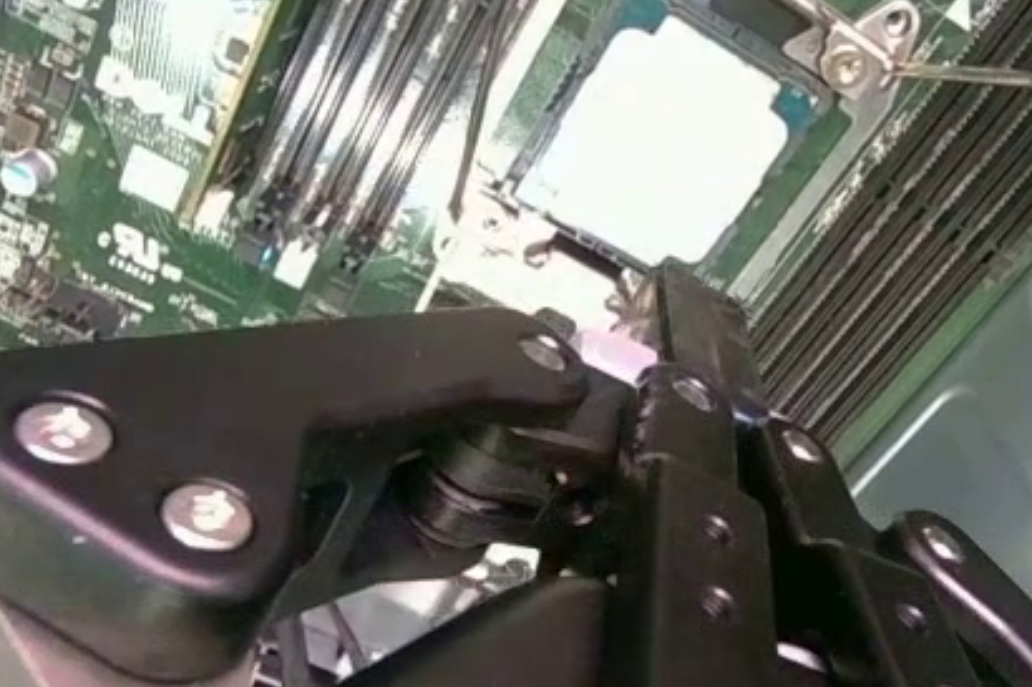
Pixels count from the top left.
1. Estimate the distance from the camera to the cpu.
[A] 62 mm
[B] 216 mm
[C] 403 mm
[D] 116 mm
B
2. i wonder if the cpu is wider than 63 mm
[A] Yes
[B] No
B
